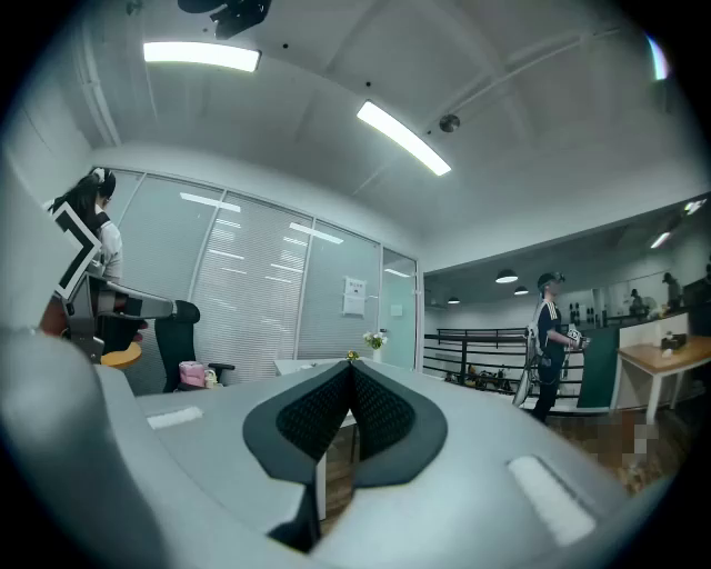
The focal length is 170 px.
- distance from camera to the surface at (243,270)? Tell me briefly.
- The camera is 1.45 meters from the surface at (243,270).
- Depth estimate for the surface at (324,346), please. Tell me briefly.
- Roughly 1.78 meters.
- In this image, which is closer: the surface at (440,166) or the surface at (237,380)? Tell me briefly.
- The surface at (237,380) sits closer.
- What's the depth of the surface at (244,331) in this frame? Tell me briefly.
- Estimated at 1.37 meters.
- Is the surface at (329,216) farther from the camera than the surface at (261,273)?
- Yes
